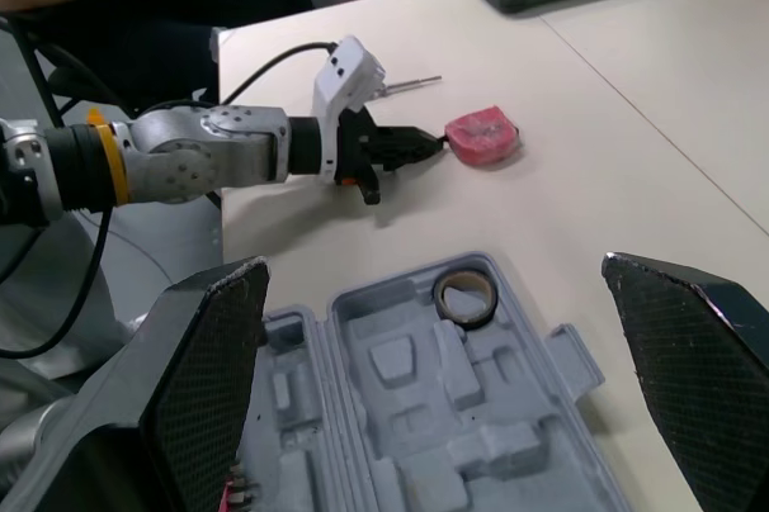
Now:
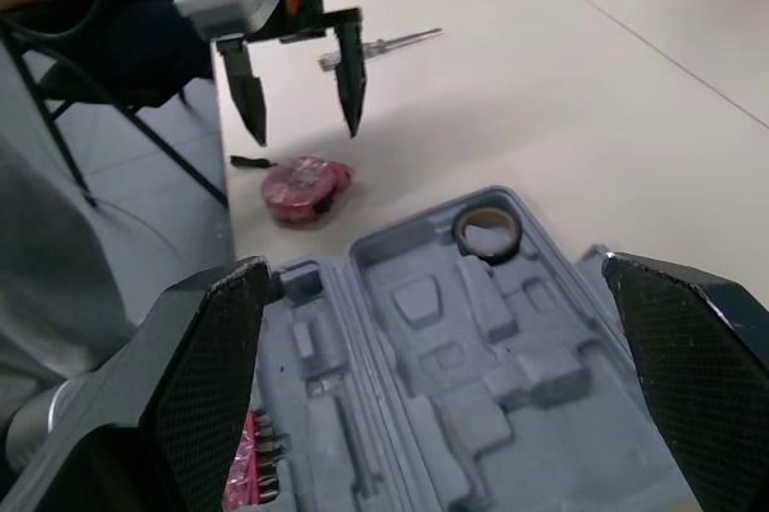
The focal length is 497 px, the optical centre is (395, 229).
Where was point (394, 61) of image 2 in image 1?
[393, 106]
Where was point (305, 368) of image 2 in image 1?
[280, 419]
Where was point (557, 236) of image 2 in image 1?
[531, 305]
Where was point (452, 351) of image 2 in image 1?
[421, 414]
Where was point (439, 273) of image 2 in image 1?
[416, 333]
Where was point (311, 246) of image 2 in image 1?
[297, 294]
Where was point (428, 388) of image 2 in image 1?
[395, 449]
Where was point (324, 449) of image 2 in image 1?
[291, 504]
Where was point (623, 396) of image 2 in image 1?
[577, 473]
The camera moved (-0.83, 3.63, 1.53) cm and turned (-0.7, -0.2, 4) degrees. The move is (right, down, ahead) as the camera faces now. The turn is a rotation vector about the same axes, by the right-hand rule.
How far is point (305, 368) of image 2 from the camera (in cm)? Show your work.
In image 1: (280, 419)
Lens distortion: small
Corrected for the turn = (280, 419) rotated by (0.7, 0.2, -4) degrees = (296, 419)
Parallax in y = 419 - 368 = 51 px
Pixels from centre = 419 - 229 = 190 px
Depth = (focal length · move down - pixels from centre · move ahead) / parallax = (497 · 3.63 - 190 · 1.53) / 51 = (1804.11 - 290.7) / 51 = 1513.41 / 51 = 29.7 cm
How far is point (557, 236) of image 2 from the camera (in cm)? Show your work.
In image 1: (531, 305)
Lens distortion: small
Corrected for the turn = (531, 305) rotated by (0.7, 0.2, -4) degrees = (537, 289)
Parallax in y = 289 - 236 = 53 px
Pixels from centre = 289 - 229 = 60 px
Depth = (focal length · move down - pixels from centre · move ahead) / parallax = (497 · 3.63 - 60 · 1.53) / 53 = (1804.11 - 91.8) / 53 = 1712.31 / 53 = 32.3 cm
